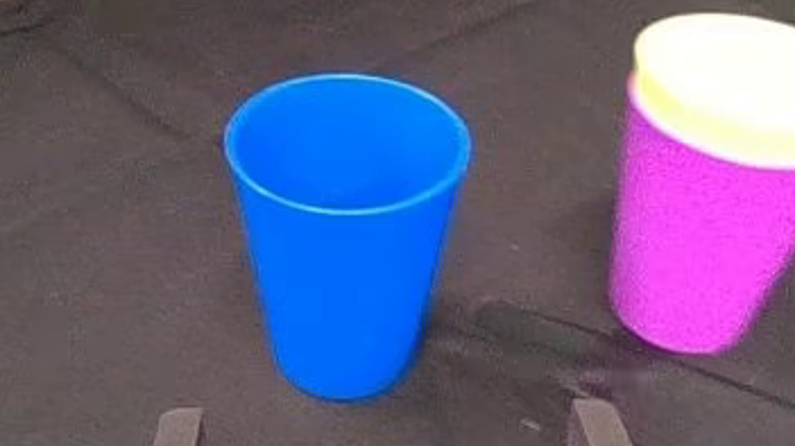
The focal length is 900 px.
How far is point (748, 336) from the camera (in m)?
0.292
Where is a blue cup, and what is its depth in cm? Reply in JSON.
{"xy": [349, 164], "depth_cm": 27.7}
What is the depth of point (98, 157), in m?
0.366
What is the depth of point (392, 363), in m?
0.262
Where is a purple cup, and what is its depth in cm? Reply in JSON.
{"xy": [712, 227], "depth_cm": 24.6}
